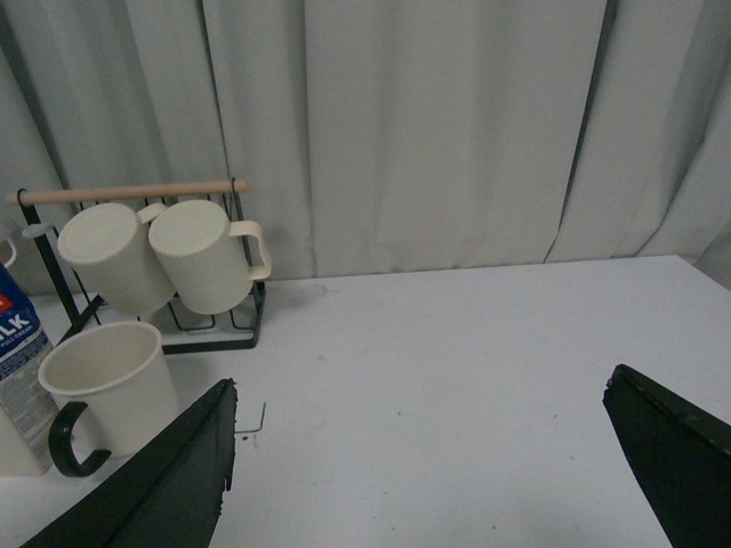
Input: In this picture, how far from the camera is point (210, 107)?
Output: Roughly 49.0 centimeters.
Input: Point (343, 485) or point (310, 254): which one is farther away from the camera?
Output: I think point (310, 254).
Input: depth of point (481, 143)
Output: 54.8 centimeters, roughly.
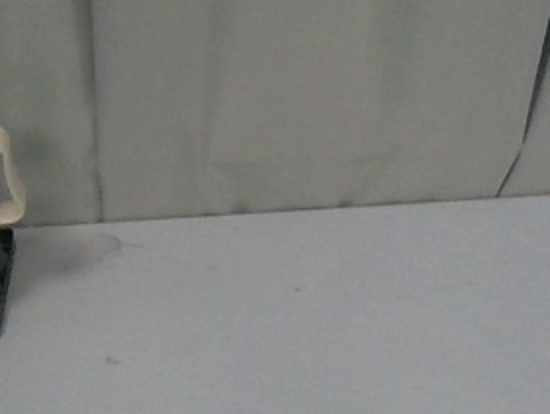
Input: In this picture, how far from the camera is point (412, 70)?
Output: Roughly 60.2 centimeters.
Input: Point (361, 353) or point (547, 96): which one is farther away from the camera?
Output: I think point (547, 96).
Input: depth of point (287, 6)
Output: 55.4 centimeters, roughly.
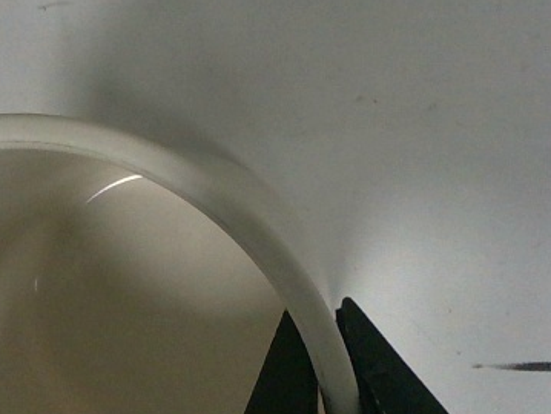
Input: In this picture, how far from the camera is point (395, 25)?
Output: Roughly 16.5 centimeters.
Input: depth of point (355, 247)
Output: 17.1 centimeters, roughly.
